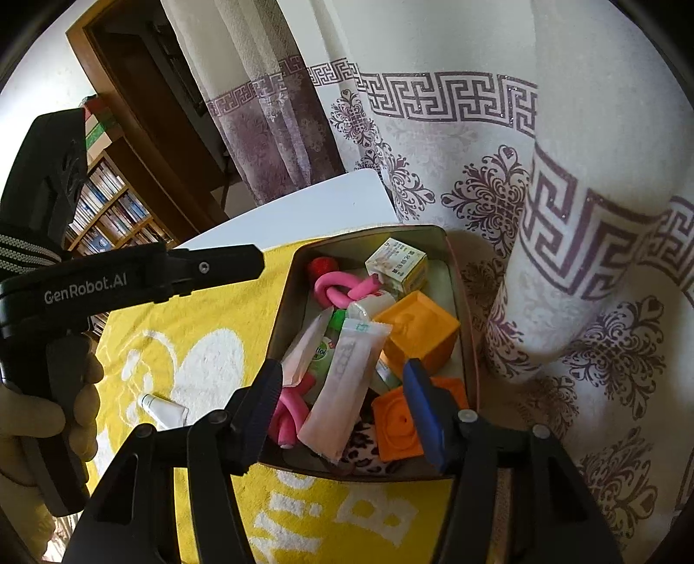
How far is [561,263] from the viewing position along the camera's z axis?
0.245ft

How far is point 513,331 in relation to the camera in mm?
131

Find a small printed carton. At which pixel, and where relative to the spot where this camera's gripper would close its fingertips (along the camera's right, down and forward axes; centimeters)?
[396,263], offset (5.3, -7.2, 13.5)

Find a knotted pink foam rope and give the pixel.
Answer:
[342,293]

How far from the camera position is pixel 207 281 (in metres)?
0.114

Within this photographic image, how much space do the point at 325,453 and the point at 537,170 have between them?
0.211 metres

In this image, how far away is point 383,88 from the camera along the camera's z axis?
18.7 centimetres

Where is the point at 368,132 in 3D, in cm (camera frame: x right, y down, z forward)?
(5.5, -34.7, 48.2)

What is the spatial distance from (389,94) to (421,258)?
16.6cm

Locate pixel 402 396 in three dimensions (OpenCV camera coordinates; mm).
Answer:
(41, 69, 174)

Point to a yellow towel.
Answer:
(208, 304)

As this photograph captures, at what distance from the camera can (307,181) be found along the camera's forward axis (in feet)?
1.981

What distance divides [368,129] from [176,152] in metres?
1.532

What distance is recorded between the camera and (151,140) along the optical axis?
995 millimetres

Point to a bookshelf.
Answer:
(108,208)

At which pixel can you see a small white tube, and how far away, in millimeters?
(162, 409), 290 millimeters

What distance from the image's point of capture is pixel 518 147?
161 mm

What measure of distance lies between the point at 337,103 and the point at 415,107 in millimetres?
337

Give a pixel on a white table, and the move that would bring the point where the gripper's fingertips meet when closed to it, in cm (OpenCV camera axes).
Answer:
(304, 208), offset (-7.3, -20.2, 34.4)

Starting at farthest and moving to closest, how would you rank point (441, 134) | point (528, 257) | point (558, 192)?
point (441, 134), point (528, 257), point (558, 192)

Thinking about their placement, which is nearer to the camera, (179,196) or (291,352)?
(291,352)

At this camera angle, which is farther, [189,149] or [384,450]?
[189,149]

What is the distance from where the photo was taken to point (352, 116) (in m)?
0.449
